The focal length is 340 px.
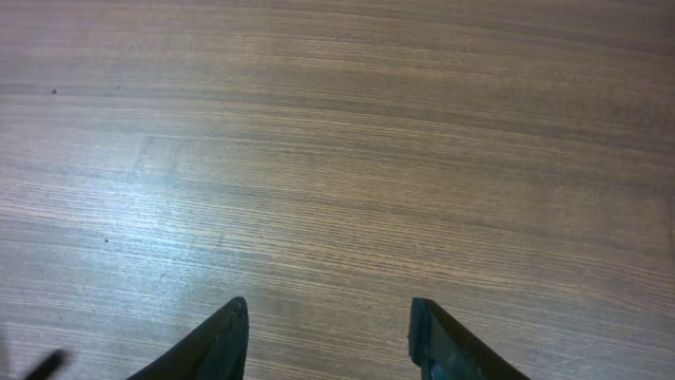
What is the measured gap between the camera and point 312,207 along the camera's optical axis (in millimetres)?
308

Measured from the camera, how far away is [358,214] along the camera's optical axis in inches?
11.97

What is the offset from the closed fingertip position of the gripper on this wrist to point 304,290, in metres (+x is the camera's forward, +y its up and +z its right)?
(0.185, -0.048, -0.024)

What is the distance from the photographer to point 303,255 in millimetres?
291

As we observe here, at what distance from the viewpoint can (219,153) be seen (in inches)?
13.12

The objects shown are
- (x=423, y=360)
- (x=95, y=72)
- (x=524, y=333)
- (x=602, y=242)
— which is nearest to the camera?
(x=423, y=360)

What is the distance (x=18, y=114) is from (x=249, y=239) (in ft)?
0.98

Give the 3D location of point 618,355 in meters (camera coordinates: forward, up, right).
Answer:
(0.254, -0.124, 0.213)

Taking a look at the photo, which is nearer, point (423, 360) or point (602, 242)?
point (423, 360)

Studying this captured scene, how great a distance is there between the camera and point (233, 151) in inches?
13.14

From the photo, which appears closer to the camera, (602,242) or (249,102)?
(602,242)

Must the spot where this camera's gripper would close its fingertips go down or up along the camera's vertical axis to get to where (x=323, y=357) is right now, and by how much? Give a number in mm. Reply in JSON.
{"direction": "down", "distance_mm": 94}

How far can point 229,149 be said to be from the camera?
335 millimetres

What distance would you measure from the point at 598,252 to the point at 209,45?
1.433ft

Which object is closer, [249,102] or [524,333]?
[524,333]

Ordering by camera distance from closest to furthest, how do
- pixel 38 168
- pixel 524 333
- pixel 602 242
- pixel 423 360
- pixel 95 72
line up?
pixel 423 360 < pixel 524 333 < pixel 602 242 < pixel 38 168 < pixel 95 72

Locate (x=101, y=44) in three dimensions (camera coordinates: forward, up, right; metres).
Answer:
(0.397, 0.169, -0.273)

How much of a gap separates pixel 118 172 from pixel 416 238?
0.29 m

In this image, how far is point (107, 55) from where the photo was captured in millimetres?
391

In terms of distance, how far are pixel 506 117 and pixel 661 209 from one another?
5.93 inches

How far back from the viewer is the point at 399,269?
284 mm

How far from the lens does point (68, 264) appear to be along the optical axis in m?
0.29

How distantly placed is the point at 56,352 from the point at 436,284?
1.009ft

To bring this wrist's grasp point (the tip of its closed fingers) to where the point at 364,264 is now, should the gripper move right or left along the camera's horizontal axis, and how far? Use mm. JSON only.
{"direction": "right", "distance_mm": 25}

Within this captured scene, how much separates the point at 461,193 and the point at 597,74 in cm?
20.7

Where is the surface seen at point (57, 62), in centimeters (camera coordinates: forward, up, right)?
(39.0, 14.5, -31.8)

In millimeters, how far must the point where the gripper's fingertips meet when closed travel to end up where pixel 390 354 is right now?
193
